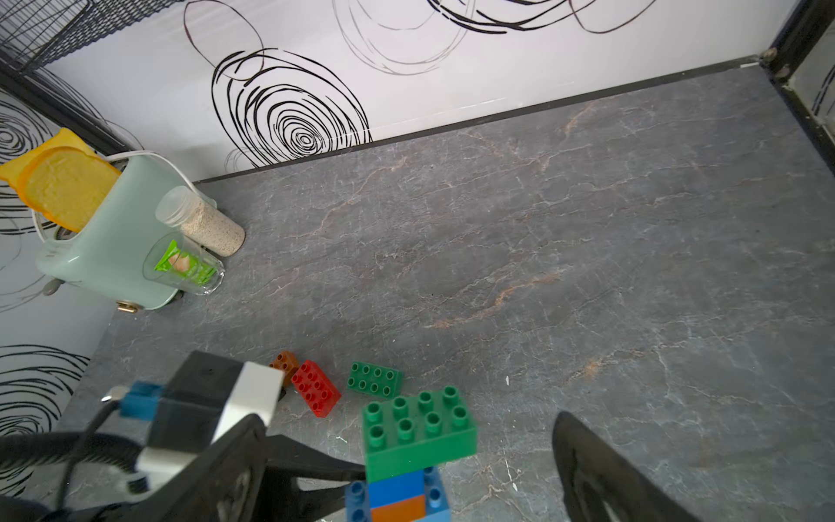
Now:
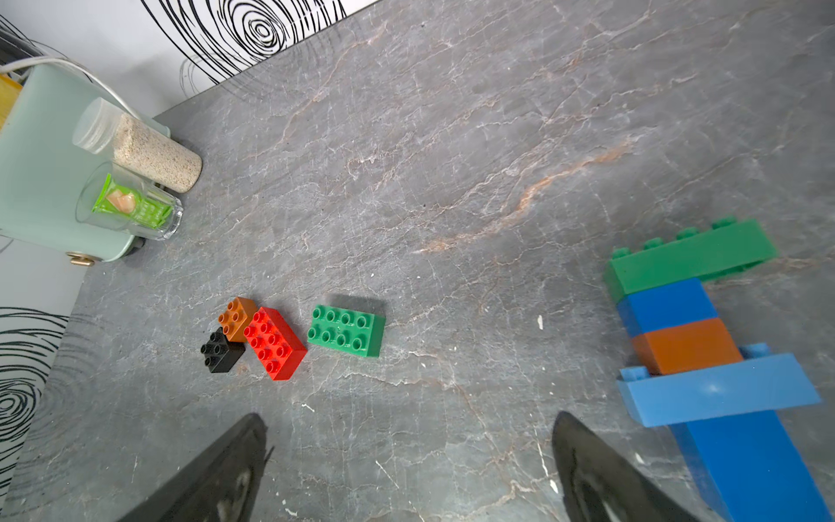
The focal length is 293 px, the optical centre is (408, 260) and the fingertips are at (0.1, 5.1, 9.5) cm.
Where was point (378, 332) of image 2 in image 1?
[400, 382]
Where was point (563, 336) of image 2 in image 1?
[520, 390]
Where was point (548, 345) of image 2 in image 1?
[512, 395]
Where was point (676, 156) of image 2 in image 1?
[582, 284]
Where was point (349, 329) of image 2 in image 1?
[381, 379]
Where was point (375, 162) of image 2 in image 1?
[397, 258]
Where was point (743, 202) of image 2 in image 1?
[615, 317]
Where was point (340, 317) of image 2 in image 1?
[374, 370]
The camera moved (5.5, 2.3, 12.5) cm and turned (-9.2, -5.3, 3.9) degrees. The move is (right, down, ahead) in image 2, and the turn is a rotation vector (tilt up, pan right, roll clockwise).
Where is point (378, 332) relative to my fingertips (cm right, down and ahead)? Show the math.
In image 1: (400, 382)
Lens distortion: small
Without the rotation = (400, 382) rotated by (9.2, 5.3, -3.9) degrees = (433, 329)
Parallax in x = 433 - 378 = 55 px
Pixels from centre = 433 - 408 = 25 px
Depth = (focal length × move right - pixels from centre × move ahead) / parallax = (293 × 5.5 - 25 × 12.5) / 55 = (1611.5 - 312.5) / 55 = 1299 / 55 = 23.6 cm
Right of the camera ≈ -2.4 cm
Down from the camera ≈ 5.4 cm
Offset = (right, down, depth) - fingertips = (-2.4, 5.4, 23.6) - (0.1, 5.1, 9.5) = (-2.5, 0.3, 14.1) cm
Would the fingertips close on that exact spot? no
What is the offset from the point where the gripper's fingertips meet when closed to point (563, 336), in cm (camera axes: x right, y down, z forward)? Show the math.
In image 1: (520, 390)
Lens distortion: small, but non-square pixels can throw off triangulation
Estimated depth ≈ 19.3 cm
Right of the camera ≈ 10.2 cm
Down from the camera ≈ 4.7 cm
Offset = (right, down, depth) - fingertips = (10.2, 4.7, 19.3) - (0.1, 5.1, 9.5) = (10.1, -0.4, 9.8) cm
Would the fingertips close on that exact spot? no
